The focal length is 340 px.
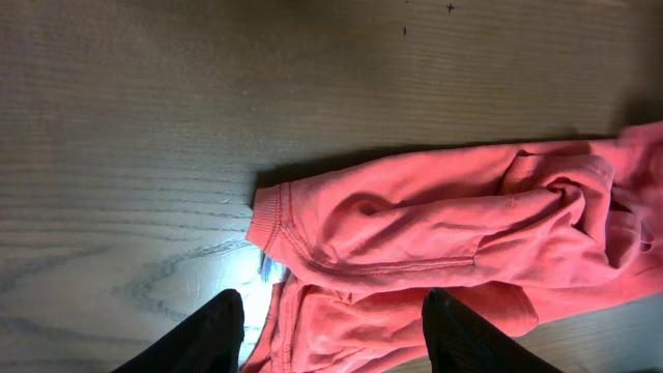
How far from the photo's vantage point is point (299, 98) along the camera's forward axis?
0.224 meters

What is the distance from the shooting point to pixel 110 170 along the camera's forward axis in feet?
0.671

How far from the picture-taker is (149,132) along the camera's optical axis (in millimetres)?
205

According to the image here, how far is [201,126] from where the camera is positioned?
0.697 feet

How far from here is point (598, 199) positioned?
0.893ft

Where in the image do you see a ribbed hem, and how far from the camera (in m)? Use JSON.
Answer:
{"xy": [271, 211], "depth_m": 0.211}

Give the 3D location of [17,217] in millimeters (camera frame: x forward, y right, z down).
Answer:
(197, -188, 18)

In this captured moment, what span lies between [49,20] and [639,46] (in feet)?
1.413

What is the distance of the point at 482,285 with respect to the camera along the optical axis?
0.920 ft

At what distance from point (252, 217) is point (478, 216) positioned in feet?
0.527

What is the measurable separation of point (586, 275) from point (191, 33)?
14.02 inches

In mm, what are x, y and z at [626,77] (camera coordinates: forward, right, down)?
(289, 253, -95)

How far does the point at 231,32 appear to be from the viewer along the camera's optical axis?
0.205 meters

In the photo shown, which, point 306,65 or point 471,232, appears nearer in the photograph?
point 306,65

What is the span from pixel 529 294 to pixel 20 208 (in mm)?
382

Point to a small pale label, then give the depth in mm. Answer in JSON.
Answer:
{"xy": [267, 270], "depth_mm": 242}

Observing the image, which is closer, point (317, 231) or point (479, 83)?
point (317, 231)

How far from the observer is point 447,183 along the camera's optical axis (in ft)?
0.862

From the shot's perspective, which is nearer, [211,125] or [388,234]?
[211,125]
